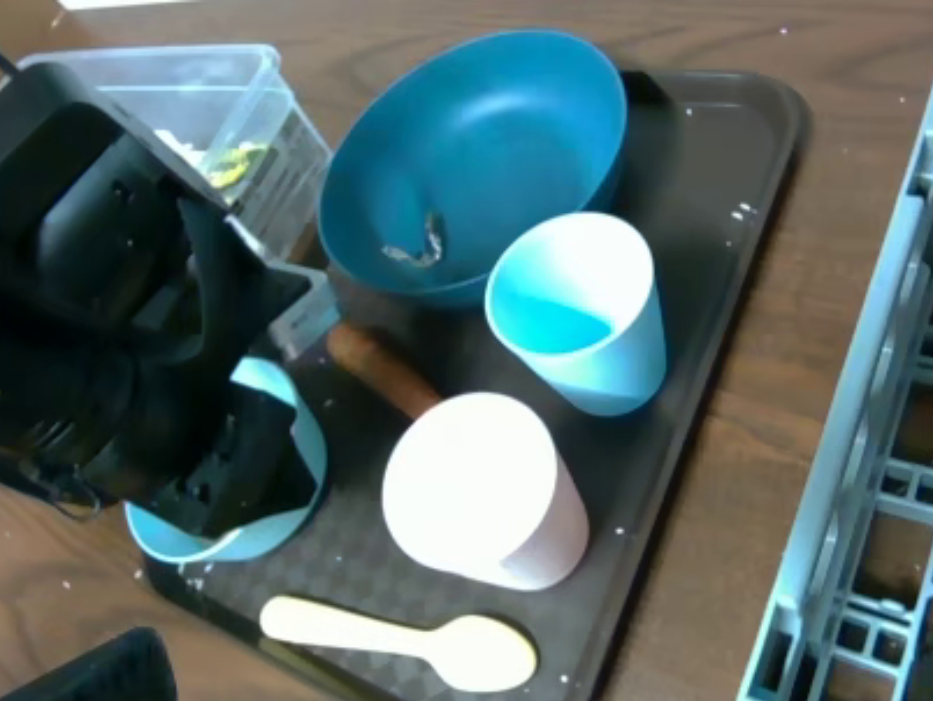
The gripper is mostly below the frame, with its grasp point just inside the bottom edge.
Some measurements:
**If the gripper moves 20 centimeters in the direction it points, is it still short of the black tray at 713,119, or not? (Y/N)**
Y

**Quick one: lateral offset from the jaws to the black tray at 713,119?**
Close to 10.8 centimeters right.

